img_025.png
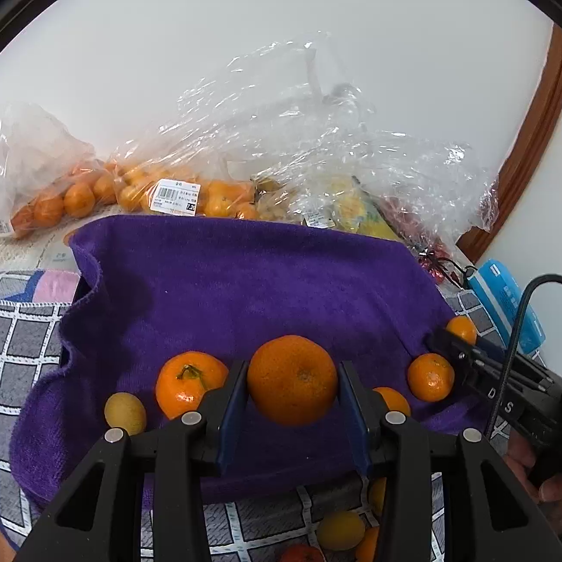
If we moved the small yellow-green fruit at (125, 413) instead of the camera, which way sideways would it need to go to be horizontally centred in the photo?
Right
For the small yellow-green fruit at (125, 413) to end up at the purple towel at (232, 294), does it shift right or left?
Right
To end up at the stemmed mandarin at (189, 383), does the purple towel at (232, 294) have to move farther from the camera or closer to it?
Closer
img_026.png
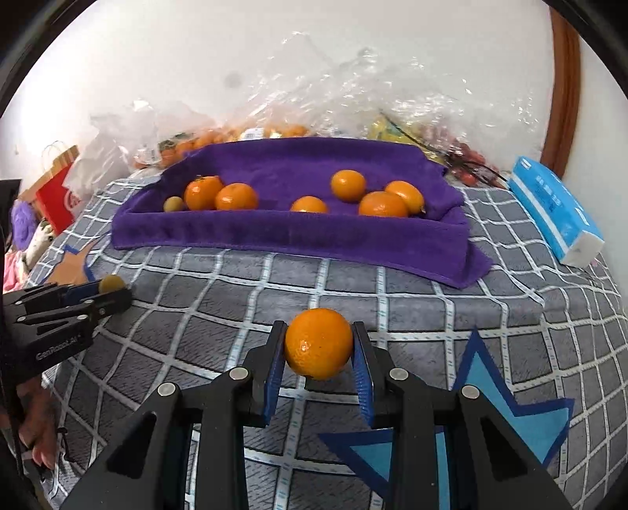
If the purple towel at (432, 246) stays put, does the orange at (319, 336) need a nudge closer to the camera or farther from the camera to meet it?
Farther
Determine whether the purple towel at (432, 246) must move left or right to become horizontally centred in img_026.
Left
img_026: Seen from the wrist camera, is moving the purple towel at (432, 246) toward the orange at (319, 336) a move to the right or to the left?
Left
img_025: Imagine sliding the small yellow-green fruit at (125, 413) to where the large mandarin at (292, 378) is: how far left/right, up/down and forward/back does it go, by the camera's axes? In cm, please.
8.7 centimetres right, 2.8 centimetres up, 0.9 centimetres back
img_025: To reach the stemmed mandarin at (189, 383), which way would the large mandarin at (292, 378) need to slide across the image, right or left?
Left
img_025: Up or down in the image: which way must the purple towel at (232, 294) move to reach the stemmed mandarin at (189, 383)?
Down
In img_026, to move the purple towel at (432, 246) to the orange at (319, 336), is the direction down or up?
Down
